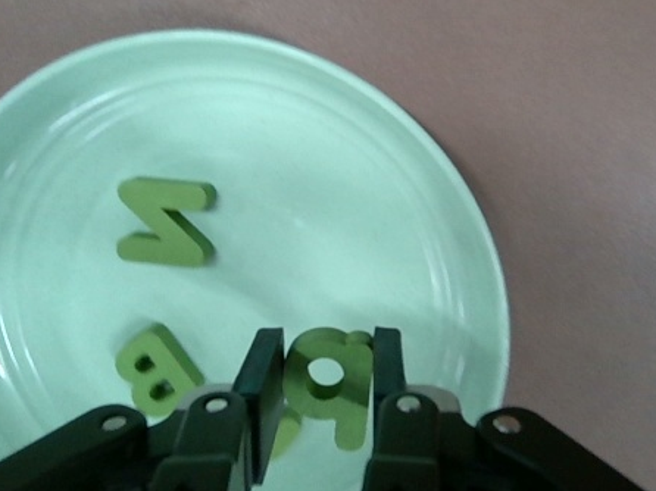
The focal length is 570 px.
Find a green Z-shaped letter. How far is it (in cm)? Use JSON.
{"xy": [156, 199], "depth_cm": 19.7}
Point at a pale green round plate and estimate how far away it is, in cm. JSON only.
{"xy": [346, 227], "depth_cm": 20.1}
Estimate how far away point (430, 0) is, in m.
0.194
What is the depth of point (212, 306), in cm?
20.9
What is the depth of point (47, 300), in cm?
21.0
